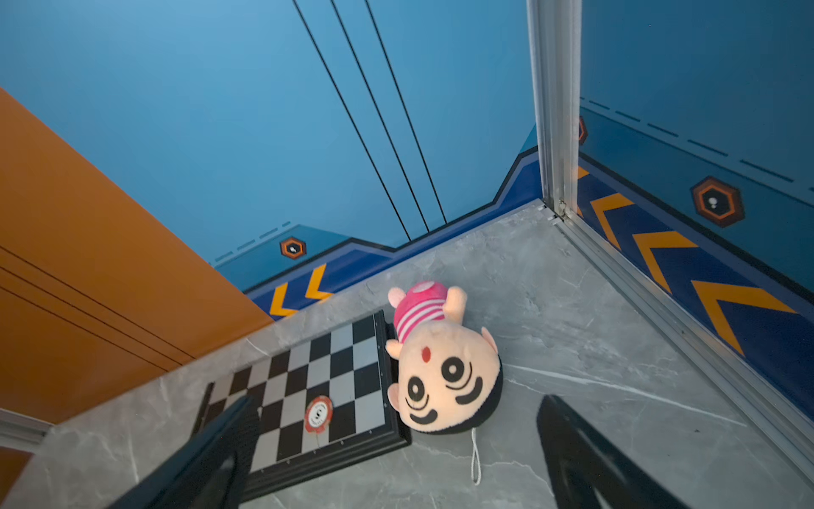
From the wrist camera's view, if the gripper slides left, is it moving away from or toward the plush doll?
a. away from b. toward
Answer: a
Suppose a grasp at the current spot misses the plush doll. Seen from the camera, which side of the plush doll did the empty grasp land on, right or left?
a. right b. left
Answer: b
